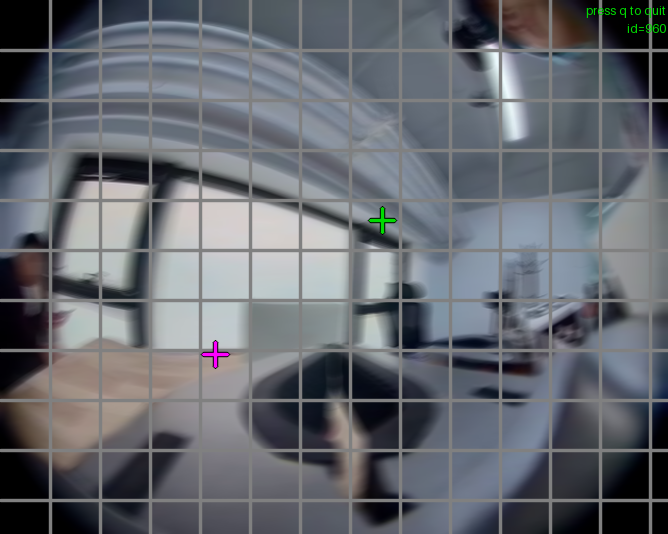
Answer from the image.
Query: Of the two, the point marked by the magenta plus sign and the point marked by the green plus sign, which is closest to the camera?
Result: point marked by the magenta plus sign
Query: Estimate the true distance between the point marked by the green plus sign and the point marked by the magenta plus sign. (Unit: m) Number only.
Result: 1.66
